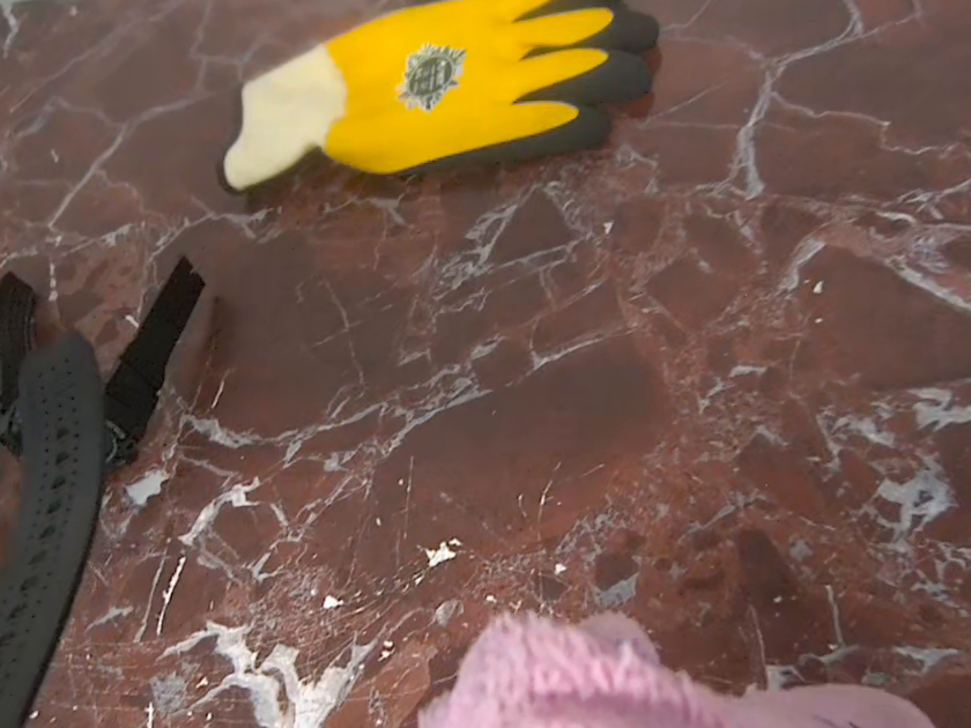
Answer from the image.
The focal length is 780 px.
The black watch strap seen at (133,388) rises 33 millimetres from the table.
